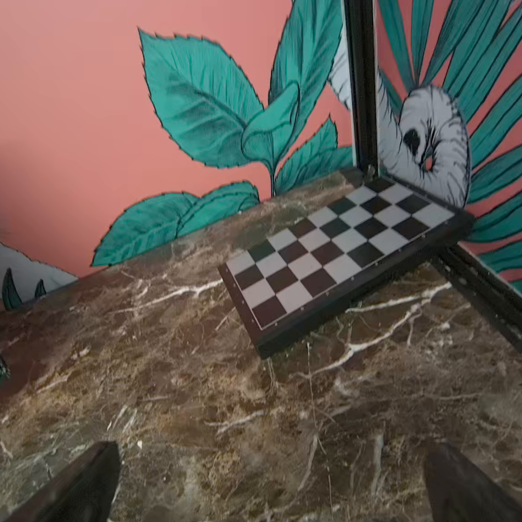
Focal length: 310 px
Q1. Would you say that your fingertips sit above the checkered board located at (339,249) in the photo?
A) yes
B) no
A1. B)

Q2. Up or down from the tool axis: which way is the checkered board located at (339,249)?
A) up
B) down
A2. B)

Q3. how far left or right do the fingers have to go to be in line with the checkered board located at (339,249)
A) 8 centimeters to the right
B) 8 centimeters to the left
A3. A)

